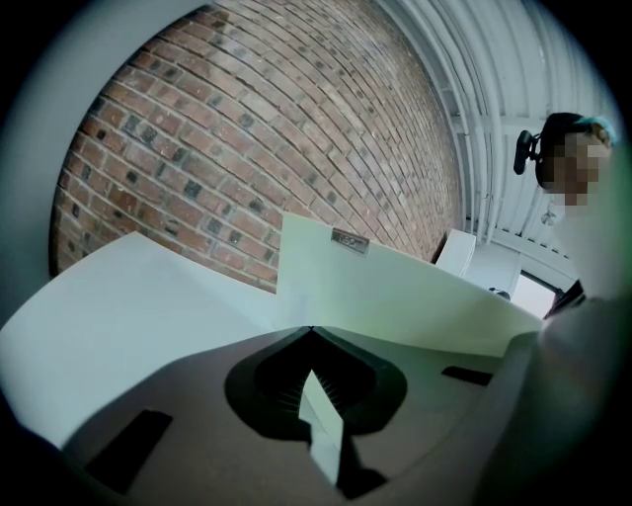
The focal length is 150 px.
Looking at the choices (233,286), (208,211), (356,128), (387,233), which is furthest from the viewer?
(387,233)

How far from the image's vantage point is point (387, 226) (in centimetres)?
73.1

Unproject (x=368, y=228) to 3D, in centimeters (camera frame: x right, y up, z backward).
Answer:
(26.1, 10.6, -66.6)

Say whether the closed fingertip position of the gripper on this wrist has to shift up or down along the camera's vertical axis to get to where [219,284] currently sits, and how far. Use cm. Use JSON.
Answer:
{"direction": "down", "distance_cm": 3.7}

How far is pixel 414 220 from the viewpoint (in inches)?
33.63

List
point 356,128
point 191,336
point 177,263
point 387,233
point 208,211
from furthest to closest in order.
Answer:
point 387,233
point 356,128
point 208,211
point 177,263
point 191,336

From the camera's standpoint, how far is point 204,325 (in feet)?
0.704

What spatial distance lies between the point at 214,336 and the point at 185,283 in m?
0.149

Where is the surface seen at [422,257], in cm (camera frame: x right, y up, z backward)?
(94.9, -5.3, -112.2)

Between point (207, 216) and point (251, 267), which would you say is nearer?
point (207, 216)

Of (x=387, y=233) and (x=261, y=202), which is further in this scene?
(x=387, y=233)

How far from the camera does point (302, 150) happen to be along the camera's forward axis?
41.1 cm

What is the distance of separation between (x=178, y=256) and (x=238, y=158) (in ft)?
1.035

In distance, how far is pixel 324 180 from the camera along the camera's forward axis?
0.481m

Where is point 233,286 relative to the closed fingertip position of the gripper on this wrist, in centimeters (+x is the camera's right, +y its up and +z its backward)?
(-24.4, -5.0, -29.4)

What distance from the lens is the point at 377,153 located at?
0.544m

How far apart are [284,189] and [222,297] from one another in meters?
0.351

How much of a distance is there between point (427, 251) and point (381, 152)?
40.56 inches

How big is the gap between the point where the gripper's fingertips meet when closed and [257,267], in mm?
414

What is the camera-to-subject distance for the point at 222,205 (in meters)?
0.365

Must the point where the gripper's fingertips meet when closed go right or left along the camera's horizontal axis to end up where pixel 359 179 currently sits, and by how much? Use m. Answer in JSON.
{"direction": "right", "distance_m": 0.180}

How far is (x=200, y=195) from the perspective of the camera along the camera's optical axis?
1.073 feet

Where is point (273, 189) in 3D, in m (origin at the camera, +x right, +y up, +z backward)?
(-0.120, 0.186, -0.415)

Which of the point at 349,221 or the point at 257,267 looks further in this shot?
the point at 349,221

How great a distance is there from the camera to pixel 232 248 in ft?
1.369

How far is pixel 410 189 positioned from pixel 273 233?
2.621 feet

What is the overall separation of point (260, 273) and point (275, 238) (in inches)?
5.12
